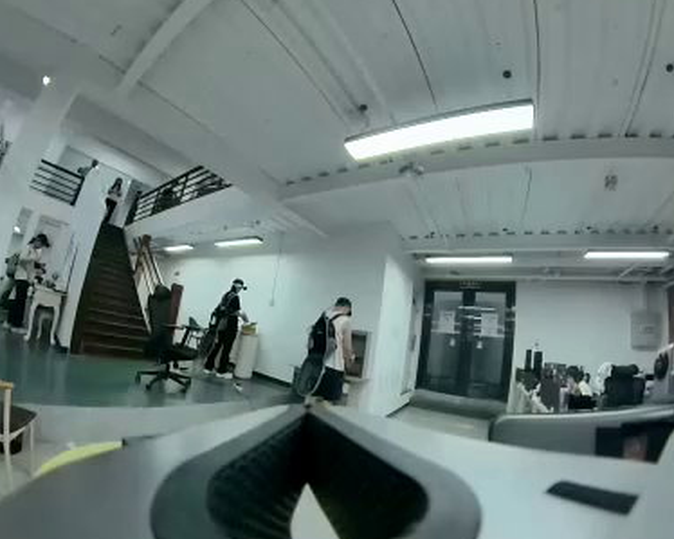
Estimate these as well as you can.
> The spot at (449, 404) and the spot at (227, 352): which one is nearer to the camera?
spot at (227, 352)
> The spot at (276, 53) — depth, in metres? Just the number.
1.40
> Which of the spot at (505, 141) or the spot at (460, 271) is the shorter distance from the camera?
spot at (505, 141)
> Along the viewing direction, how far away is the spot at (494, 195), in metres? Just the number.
2.66
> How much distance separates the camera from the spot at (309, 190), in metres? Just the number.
2.80
